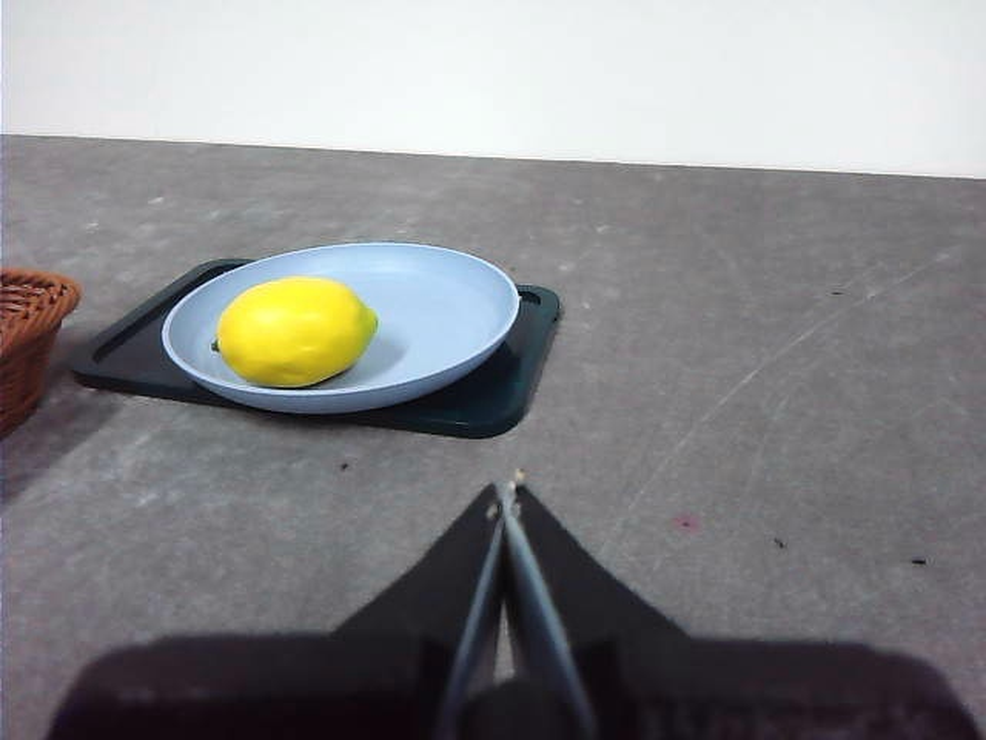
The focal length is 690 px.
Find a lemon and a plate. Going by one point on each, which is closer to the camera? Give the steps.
Lemon: pixel (296, 330), depth: about 34.2 cm
Plate: pixel (447, 301), depth: about 45.1 cm
Compare the depths: 34.2 < 45.1
Closer: lemon
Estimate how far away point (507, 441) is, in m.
0.350
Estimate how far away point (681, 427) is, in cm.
35.7
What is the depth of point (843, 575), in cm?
27.5
